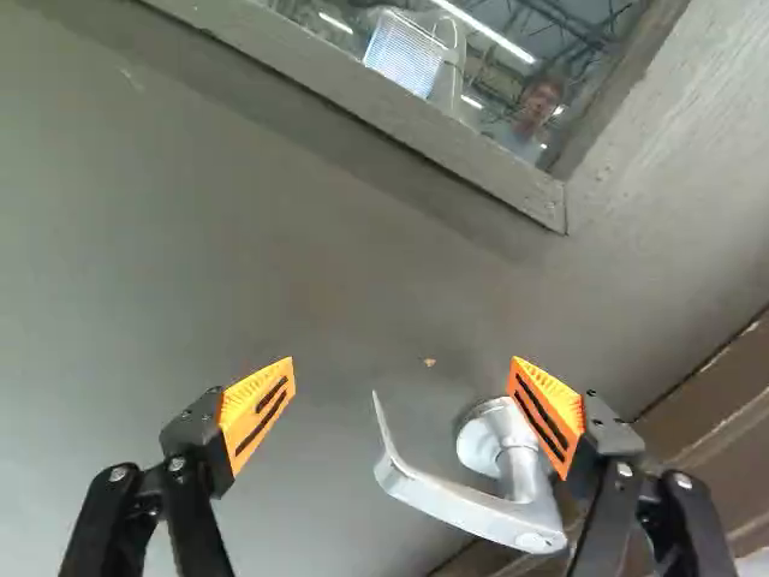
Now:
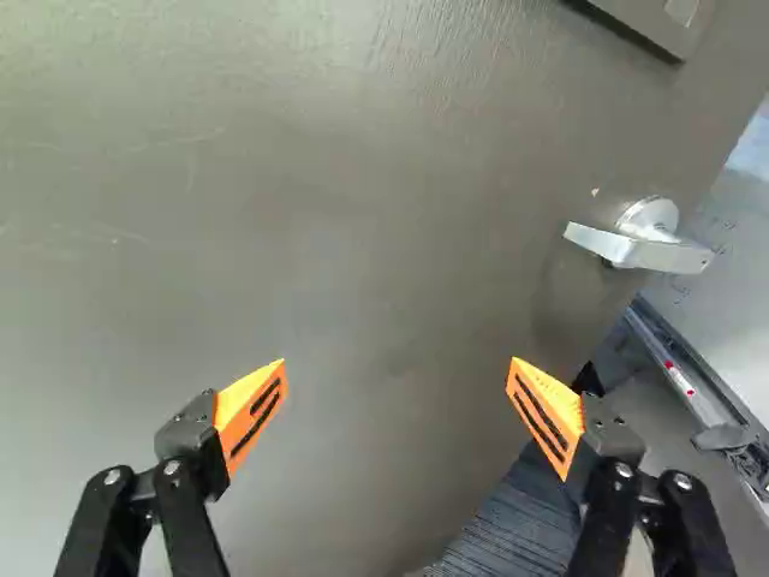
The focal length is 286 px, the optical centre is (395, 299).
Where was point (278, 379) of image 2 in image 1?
moved
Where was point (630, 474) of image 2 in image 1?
on the gripper
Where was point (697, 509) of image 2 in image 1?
on the gripper
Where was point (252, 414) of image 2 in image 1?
on the gripper
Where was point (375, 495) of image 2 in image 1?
hidden
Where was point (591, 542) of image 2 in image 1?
on the gripper
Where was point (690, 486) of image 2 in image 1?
on the gripper
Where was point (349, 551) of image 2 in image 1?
hidden
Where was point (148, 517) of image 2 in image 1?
on the gripper
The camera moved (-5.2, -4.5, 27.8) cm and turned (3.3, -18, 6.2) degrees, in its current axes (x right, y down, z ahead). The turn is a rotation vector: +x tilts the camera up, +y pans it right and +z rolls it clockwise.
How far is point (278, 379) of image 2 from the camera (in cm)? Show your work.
Match in image 1: it moved, so can't triangulate
Depth ~ 17.2 cm
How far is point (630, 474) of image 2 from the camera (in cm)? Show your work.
Match in image 1: it moves with the camera, so can't triangulate
Depth ~ 10.1 cm
